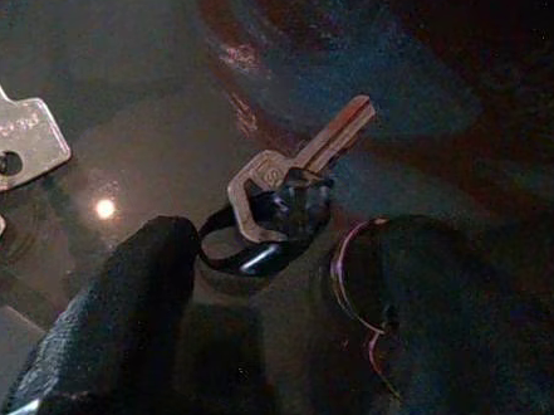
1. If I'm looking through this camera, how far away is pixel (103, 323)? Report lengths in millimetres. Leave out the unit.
68
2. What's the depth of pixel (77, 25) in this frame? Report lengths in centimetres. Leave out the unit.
13.2
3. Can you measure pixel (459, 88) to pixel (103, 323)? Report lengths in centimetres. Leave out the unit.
11.0
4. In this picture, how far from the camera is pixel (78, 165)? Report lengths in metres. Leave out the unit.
0.119
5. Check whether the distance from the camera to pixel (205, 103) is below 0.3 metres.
Yep.
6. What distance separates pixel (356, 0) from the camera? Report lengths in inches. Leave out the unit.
5.7
